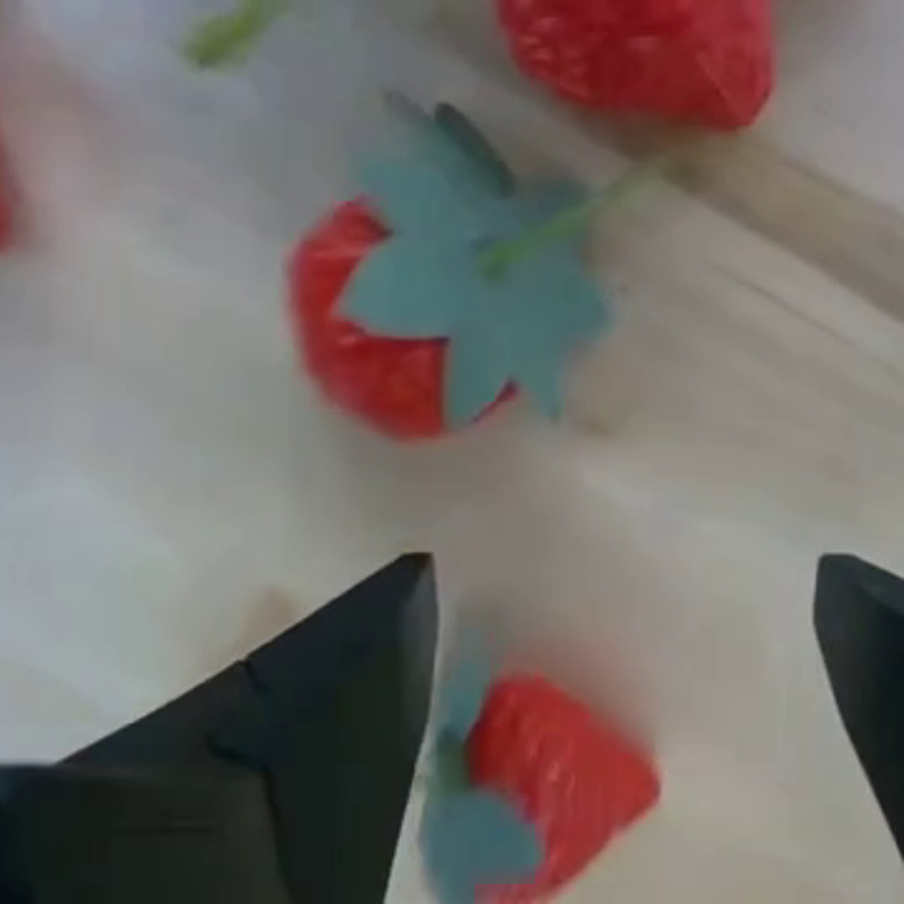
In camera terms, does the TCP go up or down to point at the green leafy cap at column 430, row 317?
up
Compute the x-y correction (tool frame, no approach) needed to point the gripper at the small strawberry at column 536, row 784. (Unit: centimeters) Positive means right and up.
-1.6, -3.1
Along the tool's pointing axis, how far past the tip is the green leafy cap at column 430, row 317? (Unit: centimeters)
0.6
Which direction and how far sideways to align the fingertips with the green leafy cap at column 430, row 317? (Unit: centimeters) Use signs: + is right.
-2.8
